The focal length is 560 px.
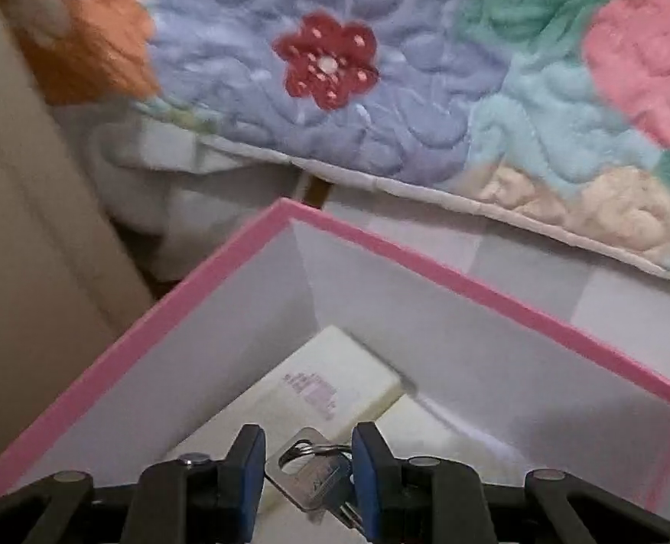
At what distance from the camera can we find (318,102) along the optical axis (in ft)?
0.860

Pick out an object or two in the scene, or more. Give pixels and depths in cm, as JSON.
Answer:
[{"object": "labelled remote", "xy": [313, 391], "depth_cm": 28.1}, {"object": "flowered quilt", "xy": [466, 8], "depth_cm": 22.8}, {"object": "open pink box", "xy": [497, 314], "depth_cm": 21.8}]

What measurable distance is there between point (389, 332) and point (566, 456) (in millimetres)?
107

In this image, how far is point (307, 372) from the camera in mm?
289

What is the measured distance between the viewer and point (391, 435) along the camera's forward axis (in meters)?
0.274

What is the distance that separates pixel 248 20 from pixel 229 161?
9.2 cm

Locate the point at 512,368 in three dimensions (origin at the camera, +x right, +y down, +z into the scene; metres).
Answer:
(0.076, 0.040, 0.232)

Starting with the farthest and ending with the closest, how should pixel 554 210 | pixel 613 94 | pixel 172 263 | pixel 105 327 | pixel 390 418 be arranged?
pixel 172 263, pixel 105 327, pixel 390 418, pixel 554 210, pixel 613 94

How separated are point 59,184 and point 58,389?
131 millimetres

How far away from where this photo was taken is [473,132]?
252 mm

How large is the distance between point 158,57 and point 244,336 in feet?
0.498

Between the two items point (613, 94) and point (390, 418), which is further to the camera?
point (390, 418)

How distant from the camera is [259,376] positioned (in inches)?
12.25

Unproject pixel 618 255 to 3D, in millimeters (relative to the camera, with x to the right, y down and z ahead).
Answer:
(134, -10, 245)

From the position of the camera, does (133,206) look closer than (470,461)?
No

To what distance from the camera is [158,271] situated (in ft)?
1.267

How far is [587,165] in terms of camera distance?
233 millimetres

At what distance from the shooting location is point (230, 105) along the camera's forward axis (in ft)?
0.891
